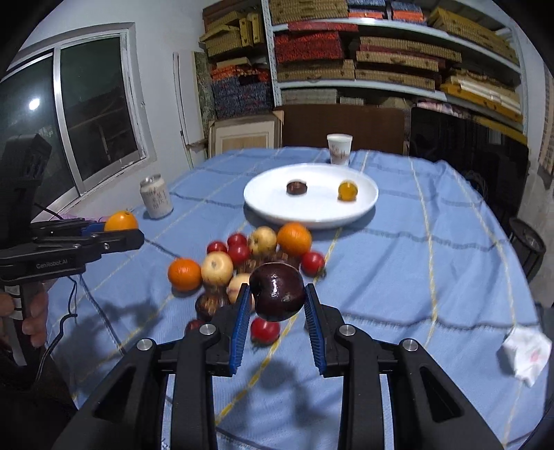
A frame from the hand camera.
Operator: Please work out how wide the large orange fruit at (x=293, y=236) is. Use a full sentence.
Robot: The large orange fruit at (x=293, y=236) has a width of 1.8 inches.
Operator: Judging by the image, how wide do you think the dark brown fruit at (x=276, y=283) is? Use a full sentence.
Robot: Width-wise, the dark brown fruit at (x=276, y=283) comes in at 1.1 inches.
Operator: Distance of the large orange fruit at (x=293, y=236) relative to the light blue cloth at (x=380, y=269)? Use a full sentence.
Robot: A straight line from the light blue cloth at (x=380, y=269) to the large orange fruit at (x=293, y=236) would be 4.9 inches long.
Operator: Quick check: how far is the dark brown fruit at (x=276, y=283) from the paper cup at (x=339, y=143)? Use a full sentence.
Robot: The distance separating the dark brown fruit at (x=276, y=283) and the paper cup at (x=339, y=143) is roughly 20.9 inches.
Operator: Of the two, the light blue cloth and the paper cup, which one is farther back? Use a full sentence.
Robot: Out of the light blue cloth and the paper cup, the one further from the camera is the paper cup.
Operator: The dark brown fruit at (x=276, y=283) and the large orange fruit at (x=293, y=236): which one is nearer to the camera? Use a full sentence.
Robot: Checking the dark brown fruit at (x=276, y=283) against the large orange fruit at (x=293, y=236), the one with less depth is the dark brown fruit.
